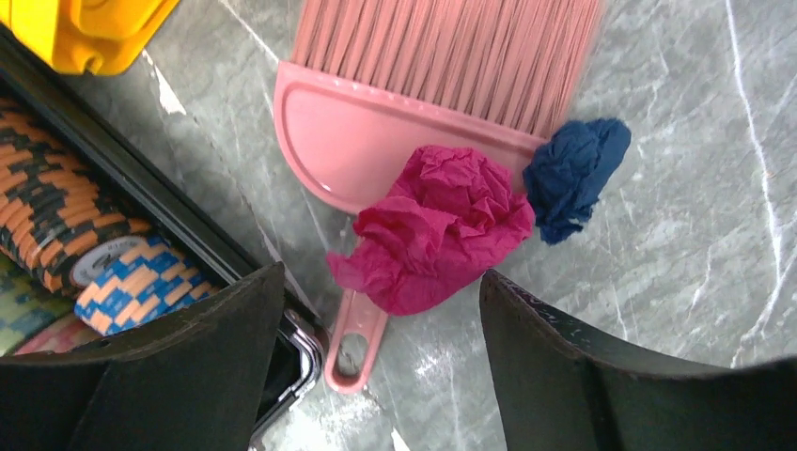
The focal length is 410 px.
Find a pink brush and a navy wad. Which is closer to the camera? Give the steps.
Pink brush: pixel (376, 141), depth ≈ 17.4 cm
Navy wad: pixel (573, 174), depth ≈ 15.4 cm
Comparison: 15.4 < 17.4
Closer to the camera: navy wad
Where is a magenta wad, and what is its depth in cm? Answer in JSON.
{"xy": [437, 225], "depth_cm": 13.9}
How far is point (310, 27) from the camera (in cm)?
16.7
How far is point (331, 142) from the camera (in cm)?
17.3
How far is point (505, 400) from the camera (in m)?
0.112
